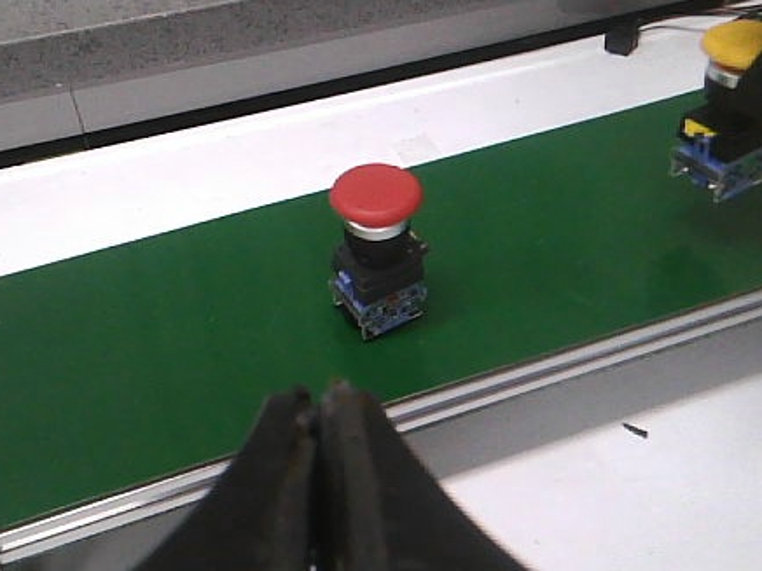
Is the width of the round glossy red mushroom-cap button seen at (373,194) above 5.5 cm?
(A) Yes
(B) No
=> B
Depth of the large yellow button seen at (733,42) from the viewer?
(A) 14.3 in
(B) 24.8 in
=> A
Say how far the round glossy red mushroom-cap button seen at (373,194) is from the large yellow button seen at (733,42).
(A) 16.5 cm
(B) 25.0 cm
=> A
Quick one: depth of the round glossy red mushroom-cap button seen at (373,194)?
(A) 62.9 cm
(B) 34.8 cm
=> B
